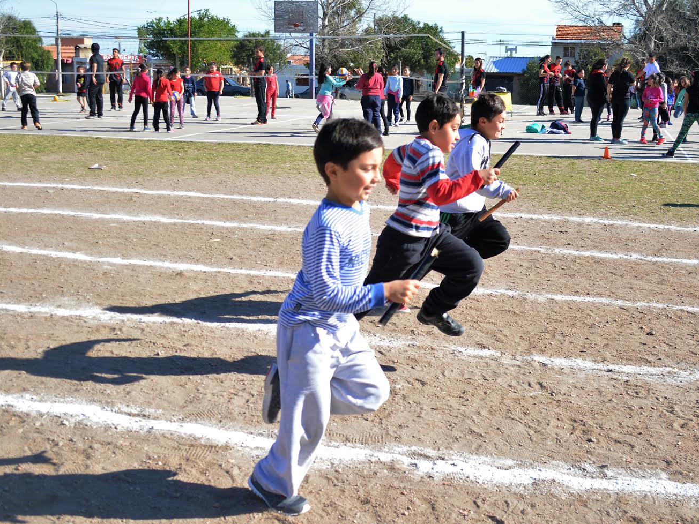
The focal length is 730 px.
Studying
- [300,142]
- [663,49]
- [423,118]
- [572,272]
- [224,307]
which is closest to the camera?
[423,118]

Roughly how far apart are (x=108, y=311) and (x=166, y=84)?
13770 millimetres

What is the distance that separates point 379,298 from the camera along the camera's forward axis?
2789 mm

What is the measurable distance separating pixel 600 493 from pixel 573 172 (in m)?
10.4

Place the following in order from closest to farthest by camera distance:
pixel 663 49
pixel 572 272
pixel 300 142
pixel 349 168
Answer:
pixel 349 168 < pixel 572 272 < pixel 300 142 < pixel 663 49

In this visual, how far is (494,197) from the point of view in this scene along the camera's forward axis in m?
5.09

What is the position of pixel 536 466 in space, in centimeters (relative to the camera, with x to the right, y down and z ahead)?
(92, 100, 354)

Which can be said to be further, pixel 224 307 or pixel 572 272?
pixel 572 272

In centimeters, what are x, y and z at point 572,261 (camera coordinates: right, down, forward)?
(226, -1, 730)

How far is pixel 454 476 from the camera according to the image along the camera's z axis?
3453mm

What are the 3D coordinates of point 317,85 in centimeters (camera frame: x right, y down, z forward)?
(-196, -1086, 4465)

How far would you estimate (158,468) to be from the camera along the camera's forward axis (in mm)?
3466

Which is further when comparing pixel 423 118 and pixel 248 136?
pixel 248 136

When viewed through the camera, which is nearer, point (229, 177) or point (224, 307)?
point (224, 307)

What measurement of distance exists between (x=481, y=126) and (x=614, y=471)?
2.67 m

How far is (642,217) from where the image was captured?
30.7 feet

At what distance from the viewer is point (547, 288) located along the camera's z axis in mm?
6427

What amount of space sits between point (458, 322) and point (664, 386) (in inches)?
62.0

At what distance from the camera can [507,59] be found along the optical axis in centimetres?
6999

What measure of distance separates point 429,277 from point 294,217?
2.75 metres

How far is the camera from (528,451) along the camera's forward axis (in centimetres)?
368

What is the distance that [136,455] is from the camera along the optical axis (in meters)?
3.57

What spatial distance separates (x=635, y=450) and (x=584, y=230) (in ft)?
17.3
